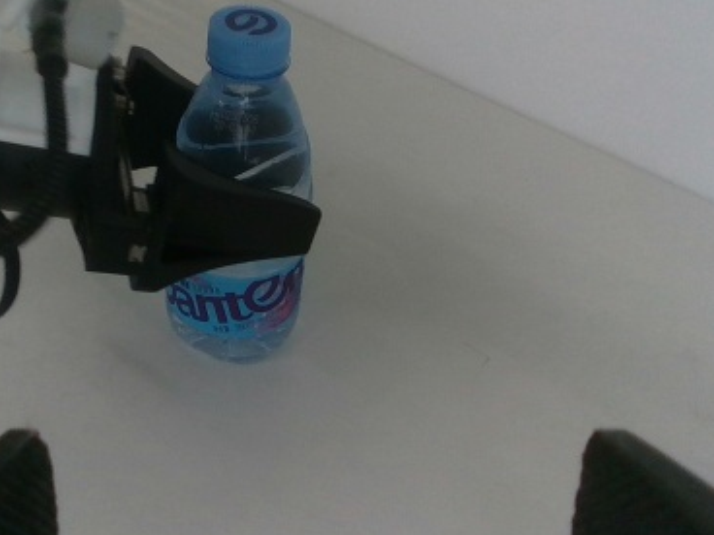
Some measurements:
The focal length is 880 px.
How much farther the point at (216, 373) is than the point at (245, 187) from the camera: 0.080 m.
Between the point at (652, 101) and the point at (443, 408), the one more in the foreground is the point at (443, 408).
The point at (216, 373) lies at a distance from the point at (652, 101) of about 0.311 m.
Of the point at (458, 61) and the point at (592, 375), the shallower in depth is the point at (592, 375).
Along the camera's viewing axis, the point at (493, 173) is 0.556 m out.
